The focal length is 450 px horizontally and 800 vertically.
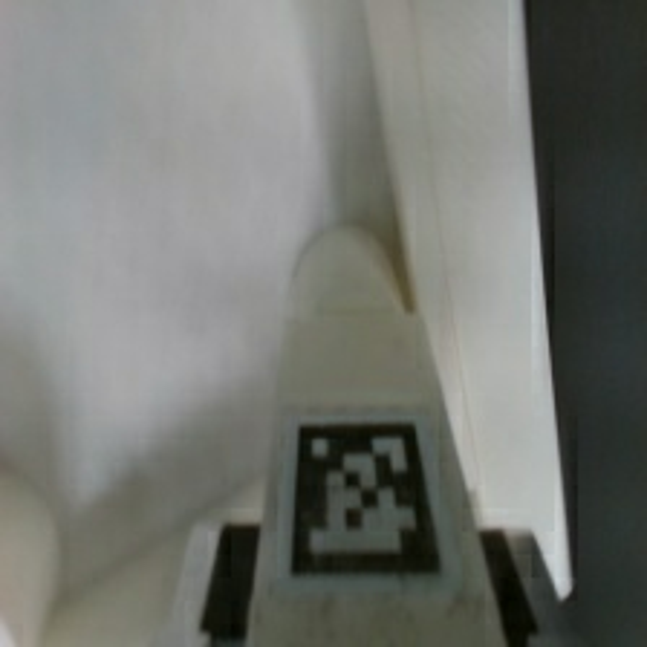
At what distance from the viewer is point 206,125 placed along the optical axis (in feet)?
0.38

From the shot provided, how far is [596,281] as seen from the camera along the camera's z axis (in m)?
0.14

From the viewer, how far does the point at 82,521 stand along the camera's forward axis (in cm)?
14.2

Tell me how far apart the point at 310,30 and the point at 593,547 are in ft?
0.45

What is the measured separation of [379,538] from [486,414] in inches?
2.25

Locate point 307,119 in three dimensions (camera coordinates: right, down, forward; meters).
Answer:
(-0.005, -0.029, 0.116)

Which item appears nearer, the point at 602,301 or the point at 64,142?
the point at 64,142

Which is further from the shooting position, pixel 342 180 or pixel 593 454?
pixel 593 454

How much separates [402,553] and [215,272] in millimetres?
80

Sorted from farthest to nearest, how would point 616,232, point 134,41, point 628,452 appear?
point 628,452
point 616,232
point 134,41

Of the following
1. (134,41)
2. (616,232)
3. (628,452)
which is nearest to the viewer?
(134,41)

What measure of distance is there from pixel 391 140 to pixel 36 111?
0.09 metres

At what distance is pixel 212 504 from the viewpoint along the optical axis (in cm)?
14.3

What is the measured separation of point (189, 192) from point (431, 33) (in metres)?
0.07

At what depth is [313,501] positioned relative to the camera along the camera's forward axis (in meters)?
0.07

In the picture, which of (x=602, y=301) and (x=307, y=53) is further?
(x=602, y=301)

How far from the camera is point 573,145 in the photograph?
124 mm

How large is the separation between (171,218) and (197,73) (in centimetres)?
2.3

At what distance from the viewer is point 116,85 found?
0.11 m

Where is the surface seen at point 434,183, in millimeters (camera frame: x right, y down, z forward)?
(22, -16, 96)

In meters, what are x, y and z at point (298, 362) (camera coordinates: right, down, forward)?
(-0.005, 0.005, 0.085)

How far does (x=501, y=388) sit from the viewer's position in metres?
0.11

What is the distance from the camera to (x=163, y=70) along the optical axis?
11.2 cm
